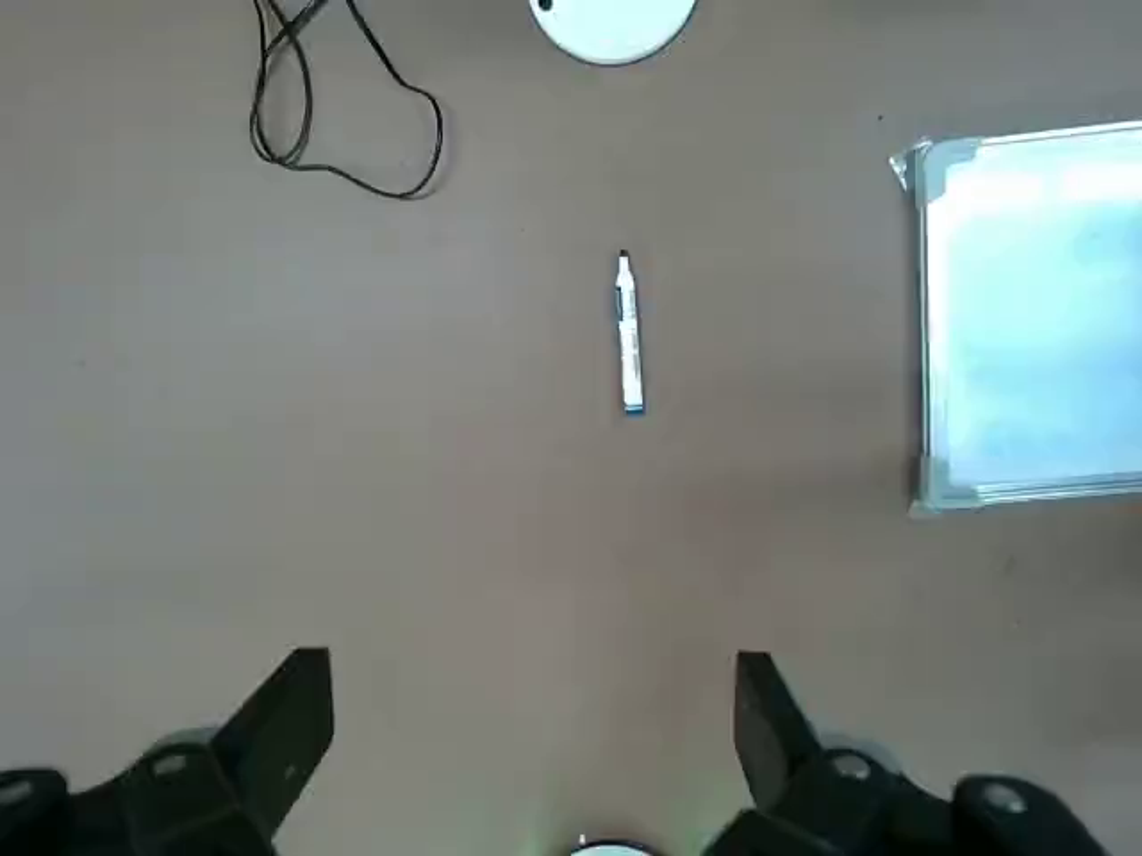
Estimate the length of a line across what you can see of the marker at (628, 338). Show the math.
Physical size ≈ 13.6 cm
Opposite edges: (623, 250), (634, 414)
Size in pixels = √((634 - 623)² + (414 - 250)²) = 164 px
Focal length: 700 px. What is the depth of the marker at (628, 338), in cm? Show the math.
Depth = focal length × physical size / size in pixels = 700 × 13.6 / 164 = 58.0 cm
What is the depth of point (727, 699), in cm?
62.8
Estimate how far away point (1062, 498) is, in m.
0.58
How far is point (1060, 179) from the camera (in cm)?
53.3
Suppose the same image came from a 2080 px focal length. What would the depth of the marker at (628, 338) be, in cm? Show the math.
Depth = focal length × physical size / size in pixels = 2080 × 13.6 / 164 = 172.5 cm
